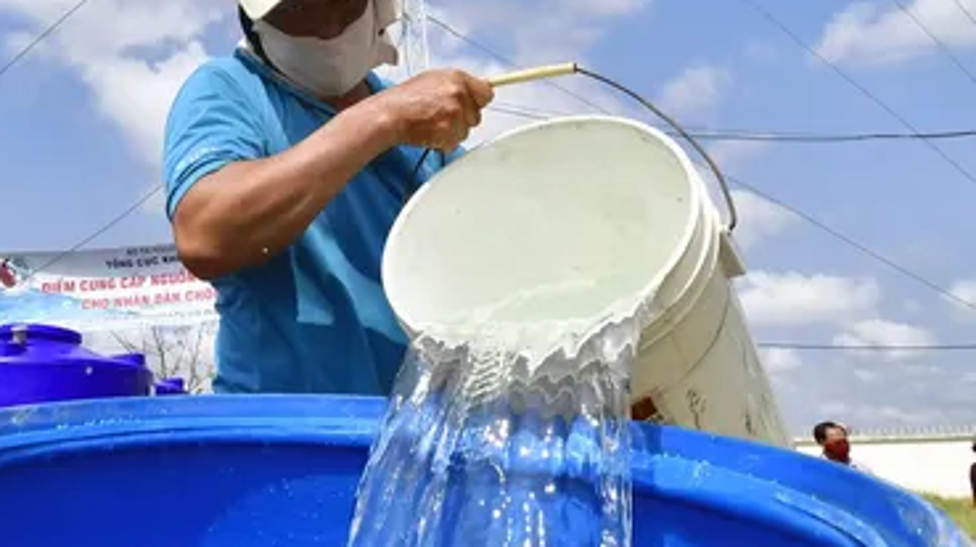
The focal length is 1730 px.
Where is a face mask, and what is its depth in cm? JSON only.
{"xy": [337, 51], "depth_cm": 223.3}
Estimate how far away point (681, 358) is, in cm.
182.2
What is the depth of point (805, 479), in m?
1.588
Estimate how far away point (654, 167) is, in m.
1.918
